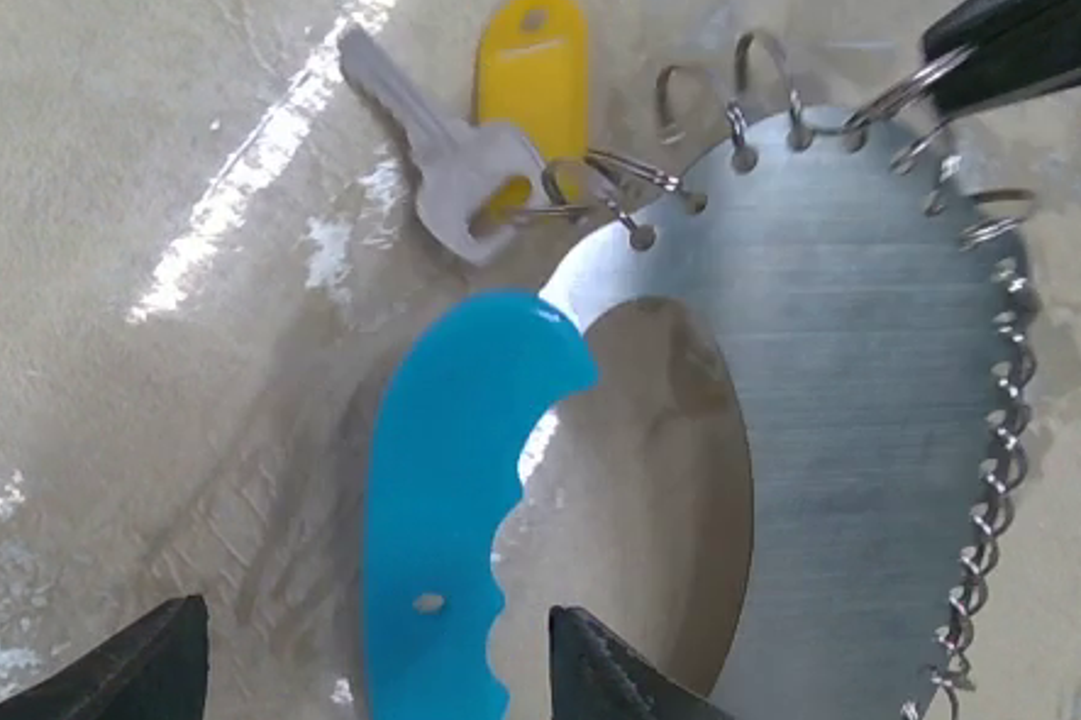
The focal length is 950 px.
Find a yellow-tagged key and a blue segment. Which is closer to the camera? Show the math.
Yellow-tagged key: pixel (535, 54), depth ≈ 19.3 cm
Blue segment: pixel (464, 403), depth ≈ 16.4 cm
Compare the depths: 16.4 < 19.3
Answer: blue segment
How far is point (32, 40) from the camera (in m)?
0.17
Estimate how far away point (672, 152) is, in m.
0.20
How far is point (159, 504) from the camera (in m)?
0.18
